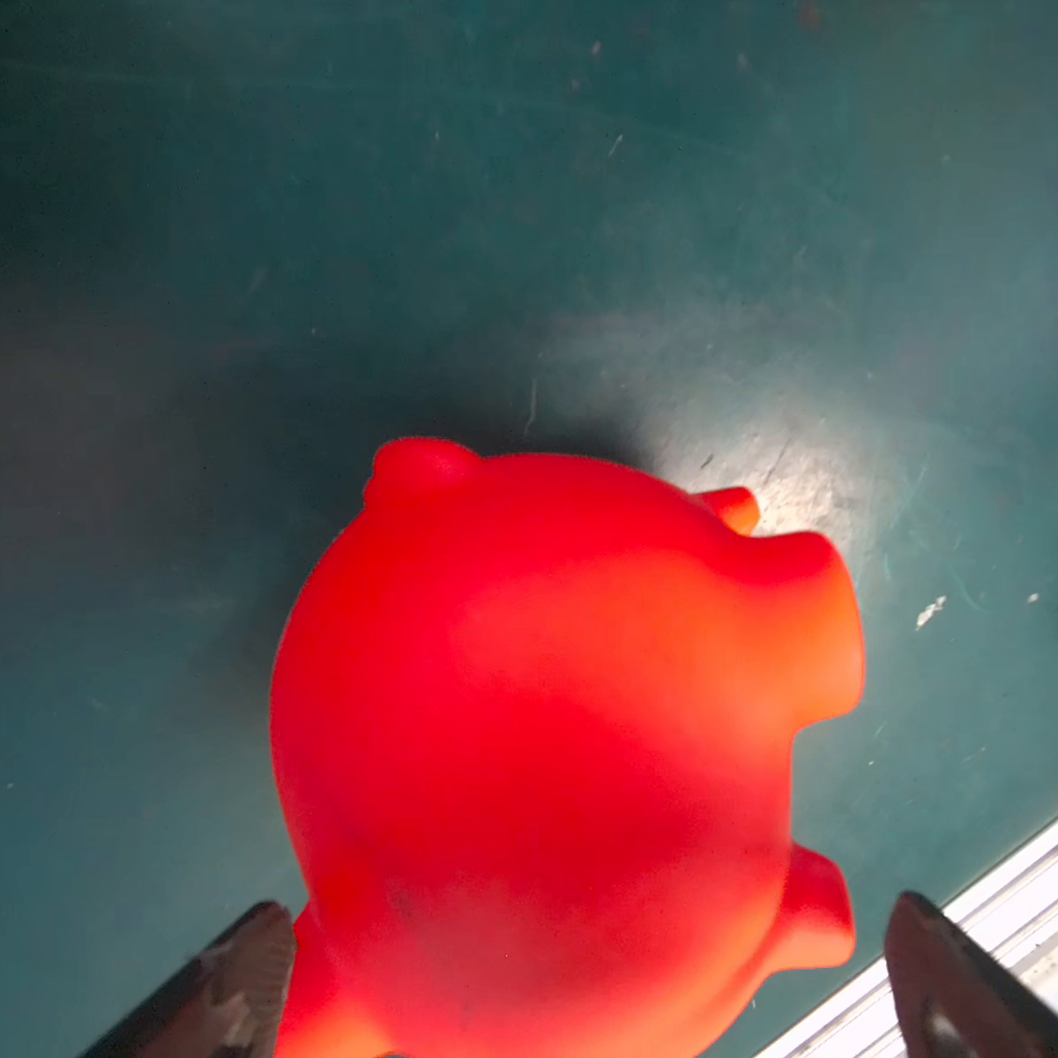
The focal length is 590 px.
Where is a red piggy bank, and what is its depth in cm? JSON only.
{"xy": [562, 663], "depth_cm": 9.5}
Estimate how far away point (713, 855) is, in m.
0.098
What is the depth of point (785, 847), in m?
0.108
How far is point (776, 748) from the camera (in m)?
0.103
